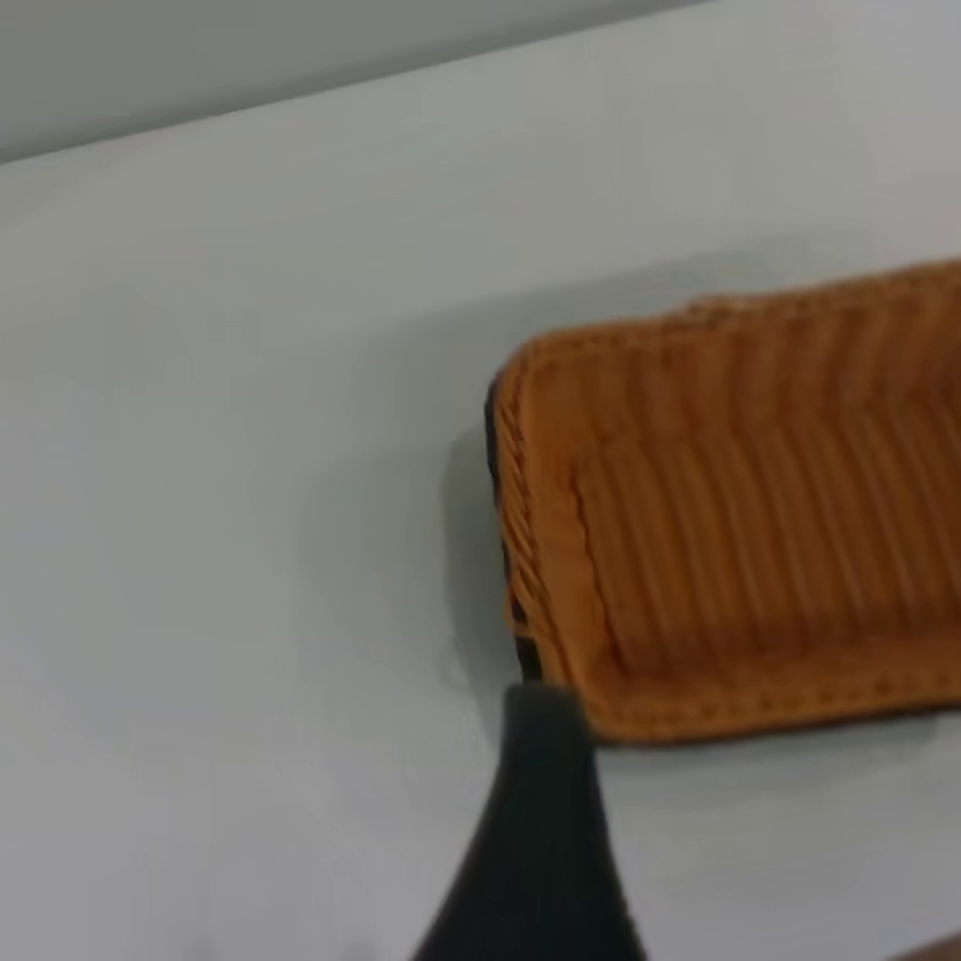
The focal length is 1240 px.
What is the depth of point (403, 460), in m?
0.703
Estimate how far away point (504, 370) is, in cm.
58.8
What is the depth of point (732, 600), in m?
0.630
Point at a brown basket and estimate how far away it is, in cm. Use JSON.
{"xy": [771, 513], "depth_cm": 64.8}
